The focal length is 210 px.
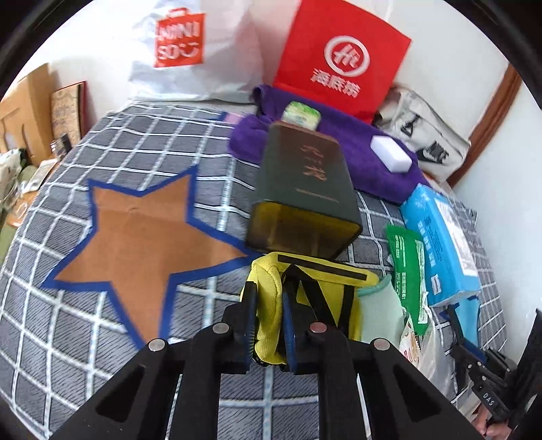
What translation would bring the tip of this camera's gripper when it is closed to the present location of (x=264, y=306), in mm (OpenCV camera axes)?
(-2, 5, -19)

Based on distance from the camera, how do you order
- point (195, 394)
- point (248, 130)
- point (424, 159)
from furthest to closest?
point (424, 159) > point (248, 130) > point (195, 394)

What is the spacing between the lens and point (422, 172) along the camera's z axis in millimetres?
422

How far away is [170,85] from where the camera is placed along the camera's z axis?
0.254 meters

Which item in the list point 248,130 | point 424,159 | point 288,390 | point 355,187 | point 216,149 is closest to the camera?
point 288,390

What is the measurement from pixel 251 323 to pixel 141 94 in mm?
417

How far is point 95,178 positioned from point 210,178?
13.5 centimetres

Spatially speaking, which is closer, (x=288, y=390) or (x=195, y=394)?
(x=195, y=394)

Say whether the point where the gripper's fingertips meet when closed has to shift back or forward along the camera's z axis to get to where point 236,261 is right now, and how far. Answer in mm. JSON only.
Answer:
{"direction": "forward", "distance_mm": 33}

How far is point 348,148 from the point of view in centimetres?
32.2

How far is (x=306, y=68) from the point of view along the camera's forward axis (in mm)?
291

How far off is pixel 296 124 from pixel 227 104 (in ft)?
0.433

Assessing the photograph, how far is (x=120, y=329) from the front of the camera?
10.8cm

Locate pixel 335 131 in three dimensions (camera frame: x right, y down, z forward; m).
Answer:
(0.130, -0.198, 0.346)

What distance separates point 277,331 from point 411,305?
154mm

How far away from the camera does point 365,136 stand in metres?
0.365

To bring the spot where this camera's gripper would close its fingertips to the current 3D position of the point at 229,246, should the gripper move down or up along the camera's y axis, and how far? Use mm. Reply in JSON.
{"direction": "up", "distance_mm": 26}

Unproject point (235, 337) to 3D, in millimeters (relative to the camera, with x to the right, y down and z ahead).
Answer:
(-12, 39, 72)

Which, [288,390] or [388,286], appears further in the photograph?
[388,286]

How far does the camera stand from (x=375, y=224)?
235 mm

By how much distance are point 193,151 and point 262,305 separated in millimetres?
197

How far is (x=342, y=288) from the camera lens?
0.140 metres

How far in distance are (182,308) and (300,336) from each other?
0.304 ft

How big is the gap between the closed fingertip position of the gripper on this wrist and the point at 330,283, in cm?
4.5

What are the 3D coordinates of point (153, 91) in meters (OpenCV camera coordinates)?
(-0.203, -0.257, 0.264)

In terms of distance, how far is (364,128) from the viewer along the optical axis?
0.361 m

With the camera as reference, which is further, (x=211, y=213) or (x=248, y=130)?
(x=248, y=130)
